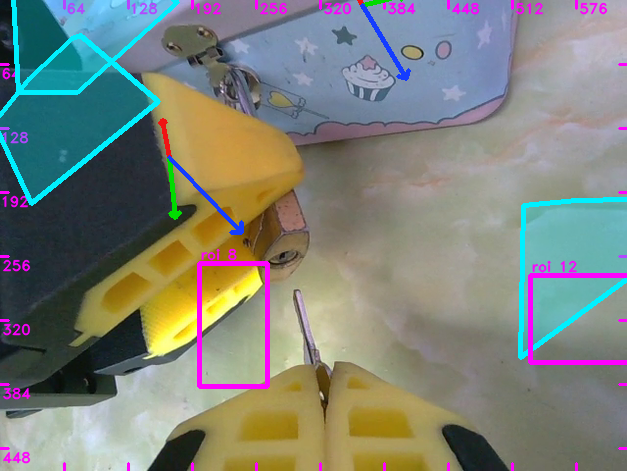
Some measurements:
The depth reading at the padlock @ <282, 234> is 9.5 cm.
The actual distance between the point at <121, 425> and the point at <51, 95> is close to 15.8 cm.
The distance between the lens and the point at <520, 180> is 11.7 cm.
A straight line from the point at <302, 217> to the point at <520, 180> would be 7.1 cm long.
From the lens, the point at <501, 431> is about 9.7 cm away.
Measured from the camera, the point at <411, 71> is 11.8 cm away.
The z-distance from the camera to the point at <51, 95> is 7.7 cm.
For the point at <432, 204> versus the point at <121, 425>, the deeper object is the point at <121, 425>.
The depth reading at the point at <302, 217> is 9.8 cm.
